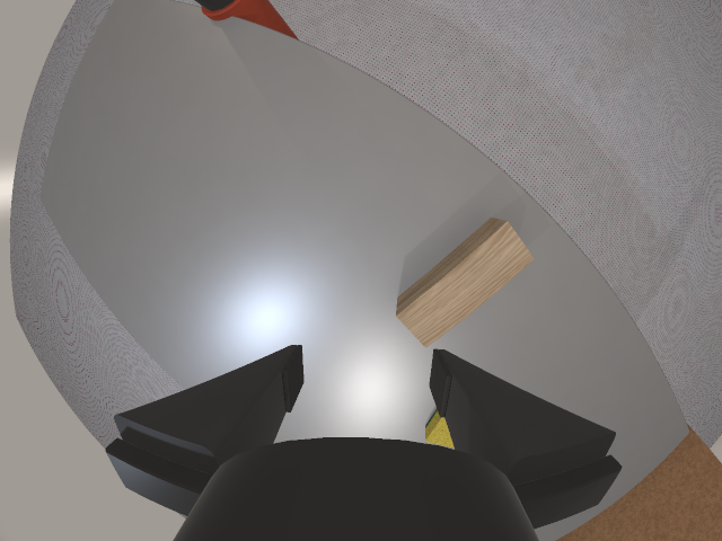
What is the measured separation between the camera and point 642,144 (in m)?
0.78

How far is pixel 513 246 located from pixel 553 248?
3.92 inches

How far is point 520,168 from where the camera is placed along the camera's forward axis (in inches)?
36.90

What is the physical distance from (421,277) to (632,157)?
1357mm

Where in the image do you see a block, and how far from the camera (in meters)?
(463, 281), 0.270 meters

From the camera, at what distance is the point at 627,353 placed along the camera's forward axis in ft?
1.02

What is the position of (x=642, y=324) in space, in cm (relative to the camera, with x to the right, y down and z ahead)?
(147.7, 28.1, 97.0)

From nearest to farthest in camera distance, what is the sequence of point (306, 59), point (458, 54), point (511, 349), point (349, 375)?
point (306, 59) → point (511, 349) → point (349, 375) → point (458, 54)

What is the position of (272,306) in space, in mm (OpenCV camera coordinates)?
(-120, 48, 374)

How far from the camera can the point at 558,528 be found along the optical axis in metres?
0.44

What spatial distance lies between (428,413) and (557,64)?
136.5 centimetres

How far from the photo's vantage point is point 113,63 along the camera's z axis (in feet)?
1.04

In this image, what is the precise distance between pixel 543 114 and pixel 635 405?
1.05 metres

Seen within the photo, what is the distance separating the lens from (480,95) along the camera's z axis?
2.927 feet

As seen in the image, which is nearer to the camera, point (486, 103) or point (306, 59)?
point (306, 59)

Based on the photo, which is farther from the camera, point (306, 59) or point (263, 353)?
point (263, 353)

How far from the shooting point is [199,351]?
16.54 inches

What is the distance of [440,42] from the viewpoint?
2.808 ft
